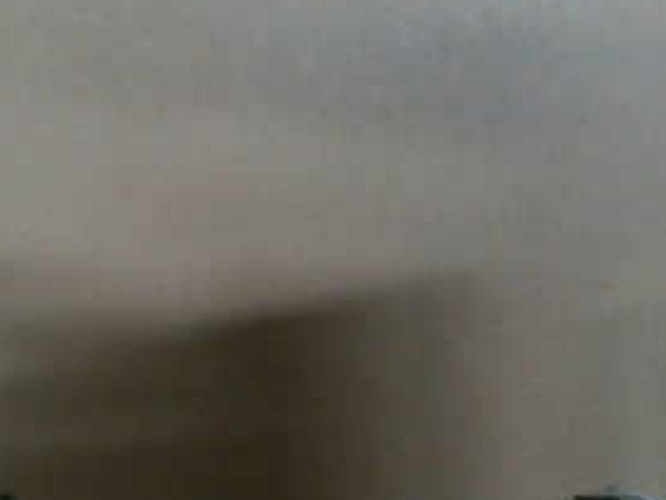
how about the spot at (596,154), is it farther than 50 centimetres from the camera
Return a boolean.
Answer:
false
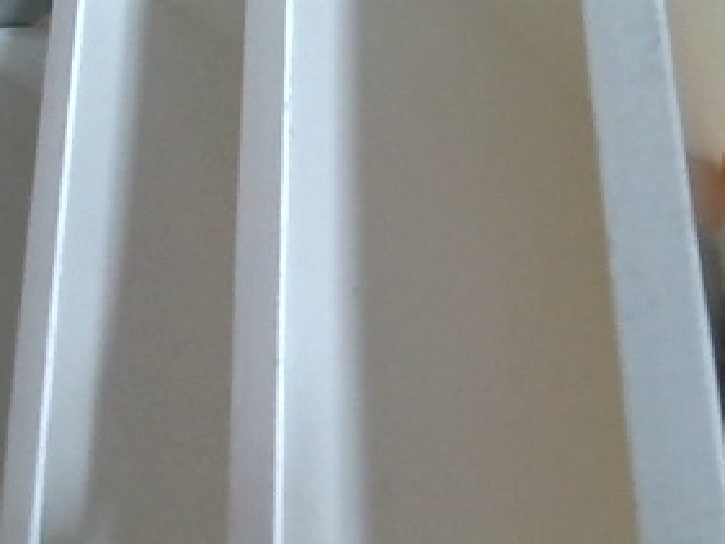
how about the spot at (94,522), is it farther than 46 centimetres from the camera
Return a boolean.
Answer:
false
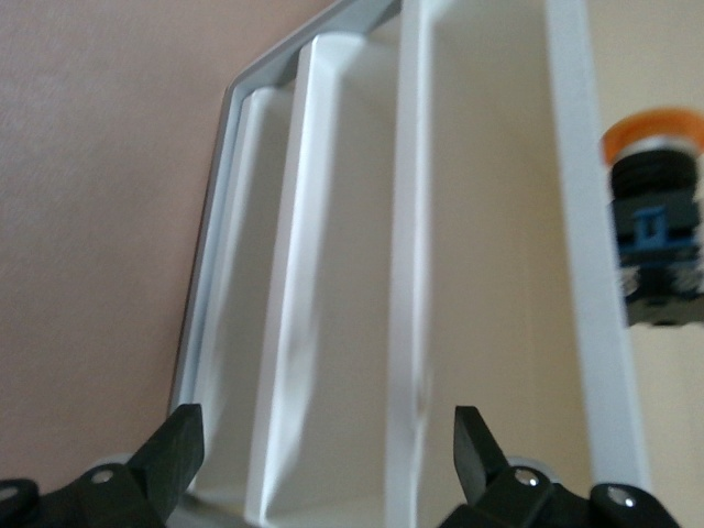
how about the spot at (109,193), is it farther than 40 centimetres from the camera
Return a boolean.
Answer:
false
